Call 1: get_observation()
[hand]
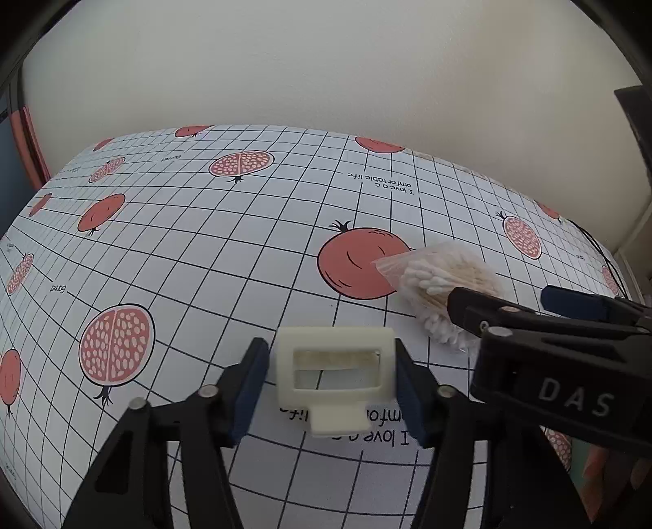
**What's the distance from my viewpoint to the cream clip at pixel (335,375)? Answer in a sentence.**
Its depth is about 12.2 centimetres.

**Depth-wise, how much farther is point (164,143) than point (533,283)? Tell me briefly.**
by 11.0 centimetres

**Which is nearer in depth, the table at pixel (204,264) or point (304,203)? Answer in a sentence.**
The nearer one is the table at pixel (204,264).

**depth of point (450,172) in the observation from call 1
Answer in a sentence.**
It's about 26.8 centimetres away.

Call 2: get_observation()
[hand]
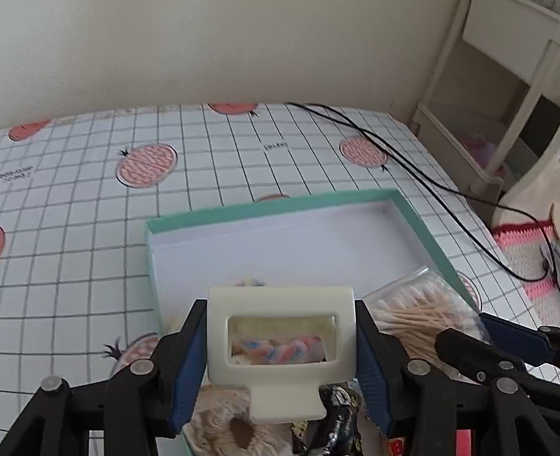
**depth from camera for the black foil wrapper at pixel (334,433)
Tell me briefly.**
Approximately 14.0 centimetres.

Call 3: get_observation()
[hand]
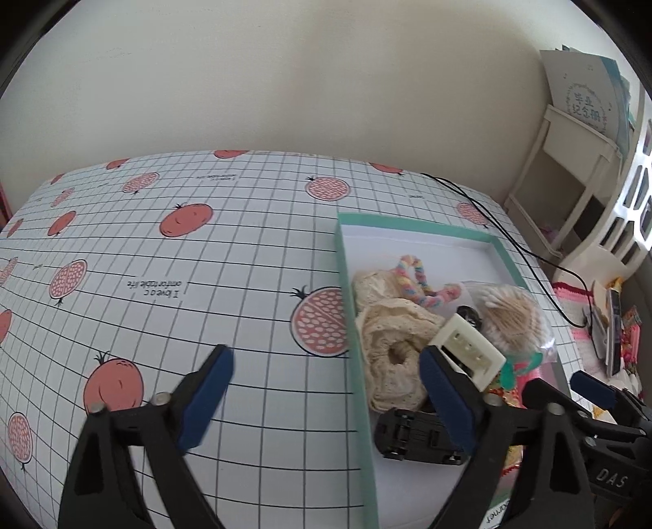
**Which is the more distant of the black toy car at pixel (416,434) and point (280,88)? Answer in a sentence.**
I'd go with point (280,88).

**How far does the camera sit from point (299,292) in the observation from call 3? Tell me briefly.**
Approximately 22.2 centimetres.

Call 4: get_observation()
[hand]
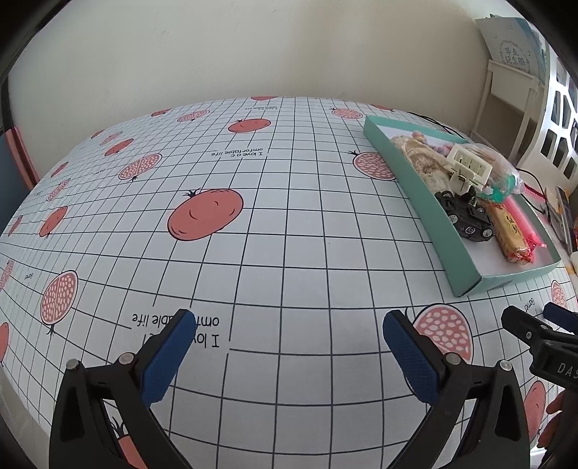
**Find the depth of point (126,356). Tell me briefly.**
Somewhere near 6.0 centimetres.

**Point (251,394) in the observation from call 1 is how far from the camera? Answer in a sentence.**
Point (251,394) in the observation from call 1 sits about 8.5 centimetres away.

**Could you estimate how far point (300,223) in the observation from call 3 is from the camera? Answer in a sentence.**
That's 28.5 centimetres.

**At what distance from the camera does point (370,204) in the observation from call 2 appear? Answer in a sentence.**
It's roughly 29.1 centimetres from the lens.

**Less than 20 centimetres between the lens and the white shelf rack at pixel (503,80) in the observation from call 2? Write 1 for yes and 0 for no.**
0

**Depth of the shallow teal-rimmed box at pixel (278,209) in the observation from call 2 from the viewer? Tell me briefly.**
Estimated at 25.5 centimetres.

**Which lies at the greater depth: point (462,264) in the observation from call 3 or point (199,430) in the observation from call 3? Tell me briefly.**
Looks like point (462,264) in the observation from call 3.

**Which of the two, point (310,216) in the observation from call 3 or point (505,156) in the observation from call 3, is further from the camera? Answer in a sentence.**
Point (505,156) in the observation from call 3 is the farther one.

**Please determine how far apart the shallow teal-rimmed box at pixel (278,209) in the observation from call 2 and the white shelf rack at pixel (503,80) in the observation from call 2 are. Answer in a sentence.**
I get 62.6 centimetres.

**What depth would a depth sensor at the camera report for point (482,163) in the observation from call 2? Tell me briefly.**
Close to 44.7 centimetres.

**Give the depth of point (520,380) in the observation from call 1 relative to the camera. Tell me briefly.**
Close to 5.4 centimetres.

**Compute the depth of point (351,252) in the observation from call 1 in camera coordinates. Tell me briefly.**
Close to 17.3 centimetres.

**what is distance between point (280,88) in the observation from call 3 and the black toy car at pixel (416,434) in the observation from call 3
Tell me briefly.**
Looks like 53.3 centimetres.

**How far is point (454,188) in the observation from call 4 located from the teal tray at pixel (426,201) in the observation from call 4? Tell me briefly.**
Roughly 5.2 centimetres in a straight line.

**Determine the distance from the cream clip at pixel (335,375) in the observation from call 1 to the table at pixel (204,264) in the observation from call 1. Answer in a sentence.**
I get 11.1 centimetres.

